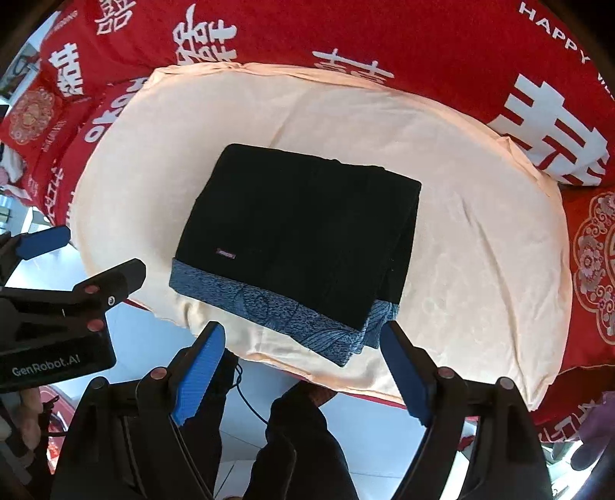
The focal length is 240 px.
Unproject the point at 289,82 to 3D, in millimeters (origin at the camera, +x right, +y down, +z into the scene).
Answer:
(-27, -346, 366)

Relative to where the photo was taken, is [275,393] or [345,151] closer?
[345,151]

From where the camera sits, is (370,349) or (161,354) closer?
(370,349)

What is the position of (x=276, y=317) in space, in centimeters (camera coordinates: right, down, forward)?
(-2.5, 5.4, 22.0)

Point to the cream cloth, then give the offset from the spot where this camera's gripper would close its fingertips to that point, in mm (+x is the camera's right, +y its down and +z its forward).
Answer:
(481, 250), offset (273, -52, 161)

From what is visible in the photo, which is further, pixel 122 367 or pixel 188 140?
pixel 122 367

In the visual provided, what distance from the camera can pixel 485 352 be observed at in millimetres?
251

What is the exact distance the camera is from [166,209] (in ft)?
1.092

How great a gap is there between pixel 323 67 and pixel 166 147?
34.0cm

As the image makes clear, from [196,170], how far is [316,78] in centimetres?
28.8

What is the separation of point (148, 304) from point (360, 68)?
549 millimetres

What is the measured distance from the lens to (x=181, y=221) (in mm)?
328

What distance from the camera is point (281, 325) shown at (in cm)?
21.9

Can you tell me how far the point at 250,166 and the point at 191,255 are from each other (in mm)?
128

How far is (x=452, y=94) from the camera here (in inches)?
11.23

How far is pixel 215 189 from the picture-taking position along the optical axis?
0.270 metres

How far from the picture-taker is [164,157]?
35.0 centimetres

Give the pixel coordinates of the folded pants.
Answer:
(300, 239)

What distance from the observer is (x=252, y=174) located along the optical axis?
0.268 m
